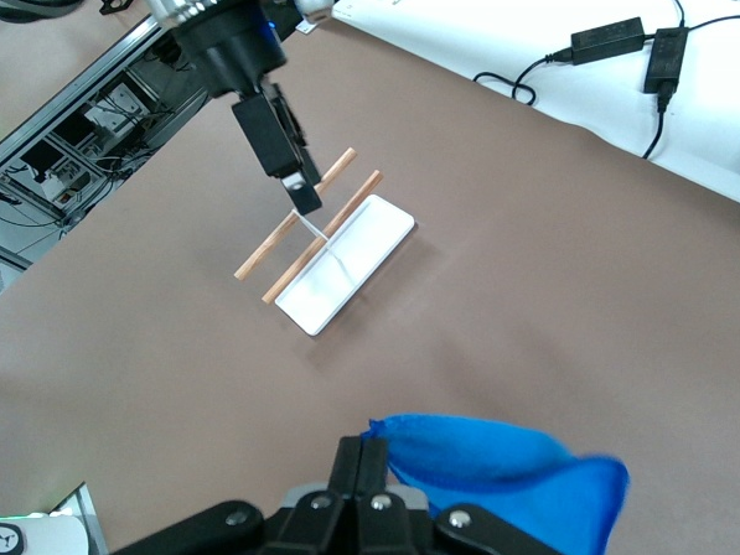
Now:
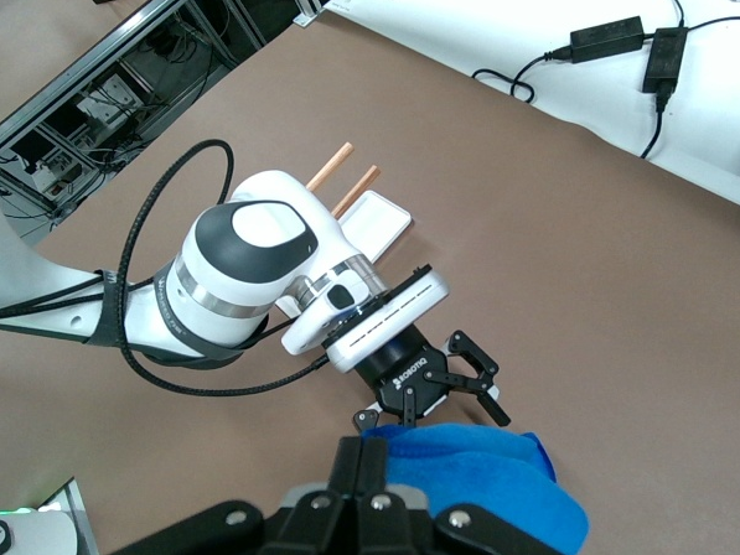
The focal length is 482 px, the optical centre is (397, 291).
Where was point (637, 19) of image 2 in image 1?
[638, 20]
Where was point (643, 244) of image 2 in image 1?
[646, 244]
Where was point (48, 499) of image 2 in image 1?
[60, 504]
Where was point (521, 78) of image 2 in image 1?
[522, 81]
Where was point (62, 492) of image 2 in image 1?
[73, 497]
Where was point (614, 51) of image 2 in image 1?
[614, 52]
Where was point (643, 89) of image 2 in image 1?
[645, 90]
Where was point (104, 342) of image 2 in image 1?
moved
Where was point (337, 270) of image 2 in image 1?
moved
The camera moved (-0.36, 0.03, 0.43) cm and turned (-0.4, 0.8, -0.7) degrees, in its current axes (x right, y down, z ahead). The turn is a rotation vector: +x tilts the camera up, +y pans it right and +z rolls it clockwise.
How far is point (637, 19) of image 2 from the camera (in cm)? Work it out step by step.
Match in image 1: (638, 20)
Lens distortion: small
With the camera's turn undone = (638, 20) rotated by (0.4, -0.8, 0.7) degrees = (634, 20)
Shift in x = 634 - 637 = -3 px, too small to triangulate
Depth ~ 75.7 cm
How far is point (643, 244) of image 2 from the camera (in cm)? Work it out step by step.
Match in image 1: (646, 244)
Lens distortion: small
With the camera's turn undone = (646, 244) rotated by (0.4, -0.8, 0.7) degrees = (638, 244)
Shift in x = 638 - 643 = -5 px, too small to triangulate
Depth ~ 60.7 cm
